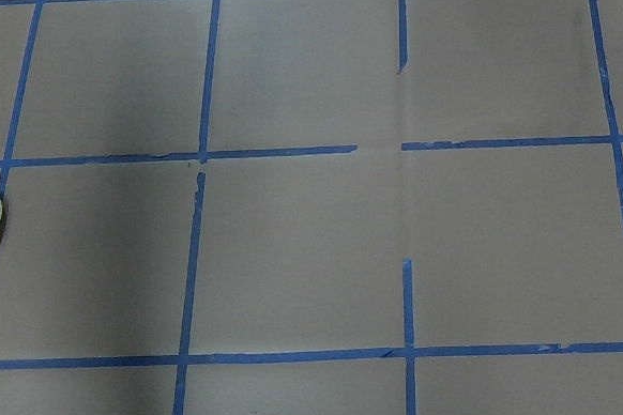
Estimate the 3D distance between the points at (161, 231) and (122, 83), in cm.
21.0
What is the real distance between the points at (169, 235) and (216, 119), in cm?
15.3
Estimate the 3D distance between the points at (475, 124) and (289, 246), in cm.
26.2
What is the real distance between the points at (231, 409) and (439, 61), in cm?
46.8
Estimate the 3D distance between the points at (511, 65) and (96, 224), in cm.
52.6
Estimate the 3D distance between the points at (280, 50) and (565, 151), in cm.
37.3
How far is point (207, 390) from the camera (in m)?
0.777
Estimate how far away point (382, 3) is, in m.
0.968
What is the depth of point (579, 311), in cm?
79.4
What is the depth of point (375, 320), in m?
0.799
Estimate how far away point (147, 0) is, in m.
0.993
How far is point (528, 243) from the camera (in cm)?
82.8
